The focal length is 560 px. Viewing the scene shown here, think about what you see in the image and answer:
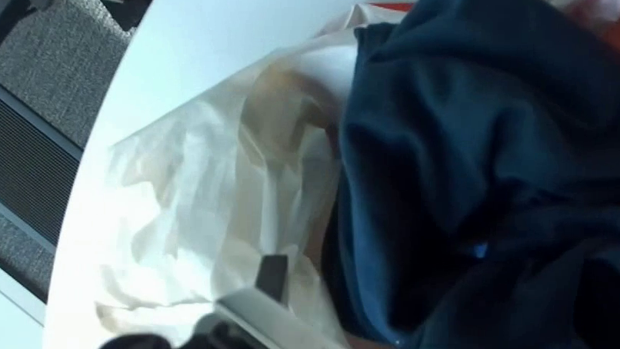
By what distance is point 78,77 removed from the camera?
1153mm

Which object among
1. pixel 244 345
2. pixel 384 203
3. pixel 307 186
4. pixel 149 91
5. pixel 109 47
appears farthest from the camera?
pixel 109 47

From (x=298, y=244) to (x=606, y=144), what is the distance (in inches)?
4.34

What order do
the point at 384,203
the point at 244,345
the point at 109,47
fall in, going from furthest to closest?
the point at 109,47 → the point at 384,203 → the point at 244,345

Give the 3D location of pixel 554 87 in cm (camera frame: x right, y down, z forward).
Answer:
(7.5, -2.7, 17.2)

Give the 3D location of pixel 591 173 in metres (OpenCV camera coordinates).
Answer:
(0.080, 0.000, 0.159)

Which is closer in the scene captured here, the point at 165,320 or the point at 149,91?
the point at 165,320

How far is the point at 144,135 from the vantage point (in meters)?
0.22

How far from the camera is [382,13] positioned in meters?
0.25

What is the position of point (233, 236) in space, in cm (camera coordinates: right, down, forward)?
(-2.7, 2.2, 19.8)

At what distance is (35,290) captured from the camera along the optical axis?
4.252 ft

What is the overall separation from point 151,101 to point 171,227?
106 millimetres

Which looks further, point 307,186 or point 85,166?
point 85,166

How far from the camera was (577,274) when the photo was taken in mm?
154

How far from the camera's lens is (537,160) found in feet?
0.54

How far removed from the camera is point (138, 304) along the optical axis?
0.22m

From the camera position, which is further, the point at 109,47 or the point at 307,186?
the point at 109,47

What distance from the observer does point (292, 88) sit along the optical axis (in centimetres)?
22.9

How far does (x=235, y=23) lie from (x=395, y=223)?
13.6 centimetres

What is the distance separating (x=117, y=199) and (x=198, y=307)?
0.05 meters

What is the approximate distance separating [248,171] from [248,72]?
1.80 inches

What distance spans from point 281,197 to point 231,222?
0.02m

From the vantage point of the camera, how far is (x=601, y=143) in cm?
16.7
